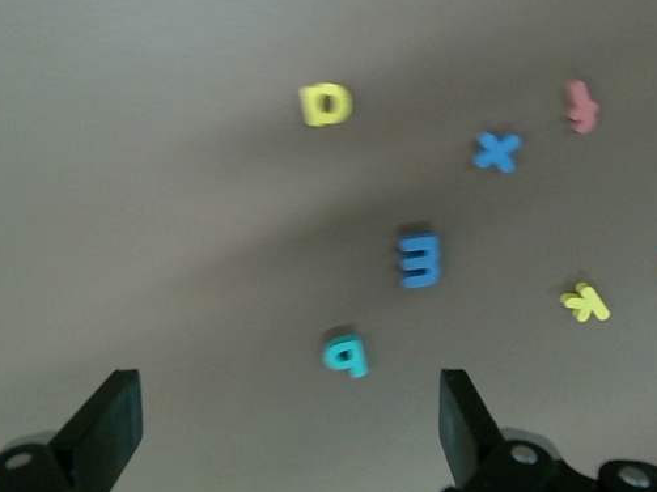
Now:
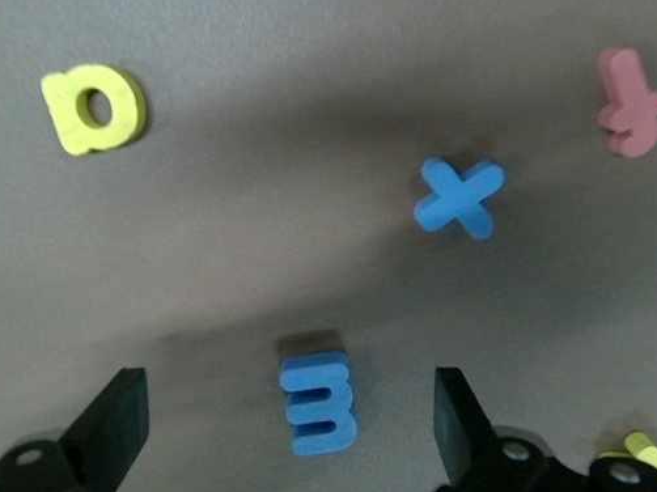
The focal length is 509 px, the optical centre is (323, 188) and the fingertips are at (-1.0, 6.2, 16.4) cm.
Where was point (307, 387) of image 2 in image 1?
[413, 249]
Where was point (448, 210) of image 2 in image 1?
[490, 157]
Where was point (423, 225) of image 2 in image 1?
[478, 164]
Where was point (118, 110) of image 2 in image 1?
[337, 106]
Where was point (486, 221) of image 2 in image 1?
[510, 164]
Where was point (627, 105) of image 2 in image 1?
[579, 107]
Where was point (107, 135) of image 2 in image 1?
[333, 117]
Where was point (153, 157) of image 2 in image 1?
[352, 126]
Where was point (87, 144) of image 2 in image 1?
[318, 121]
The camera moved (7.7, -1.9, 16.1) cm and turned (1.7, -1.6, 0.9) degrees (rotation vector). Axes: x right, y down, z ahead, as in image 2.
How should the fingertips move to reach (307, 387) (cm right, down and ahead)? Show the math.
Match in image 1: (413, 249)
Lens distortion: small
Corrected for the turn = (413, 249) rotated by (-1.7, 1.6, -0.9) degrees = (429, 263)
Parallax in y = 263 − 387 = -124 px
Pixels from centre = 263 − 188 = 75 px
Depth = (focal length × move down − pixels from centre × move ahead) ÷ parallax = (509 × (-1.9) − 75 × 16.1) ÷ (-124) = (-967.1 − 1207.5) ÷ (-124) = -2174.6 ÷ (-124) = 17.5 cm
Right of the camera = (x − centre x) × depth ÷ focal length = (307 − 323) × 17.5 ÷ 509 = -0.6 cm
Down from the camera = (y − centre y) × depth ÷ focal length = (387 − 188) × 17.5 ÷ 509 = 6.8 cm
Offset = (right, down, depth) − fingertips = (-0.6, 6.8, 17.5) − (-1.0, 6.2, 16.4) = (0.4, 0.6, 1.1) cm
If I closed now, would that point be between the fingertips? maybe
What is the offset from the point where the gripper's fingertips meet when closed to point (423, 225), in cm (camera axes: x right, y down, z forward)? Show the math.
Match in image 1: (478, 164)
Lens distortion: small
Corrected for the turn = (478, 164) rotated by (-1.7, 1.6, -0.9) degrees = (493, 176)
Parallax in x = 493 − 423 = 70 px
Pixels from centre = 493 − 323 = 170 px
Depth = (focal length × move right − pixels from centre × move ahead) ÷ parallax = (509 × 7.7 − 170 × 16.1) ÷ 70 = (3919.3 − 2737) ÷ 70 = 1182.3 ÷ 70 = 16.9 cm
Right of the camera = (x − centre x) × depth ÷ focal length = (423 − 323) × 16.9 ÷ 509 = 3.3 cm
Down from the camera = (y − centre y) × depth ÷ focal length = (225 − 188) × 16.9 ÷ 509 = 1.2 cm
Offset = (right, down, depth) − fingertips = (3.3, 1.2, 16.9) − (-1.0, 6.2, 16.4) = (4.3, -5.0, 0.5) cm
If I closed now, would that point be between the fingertips? no
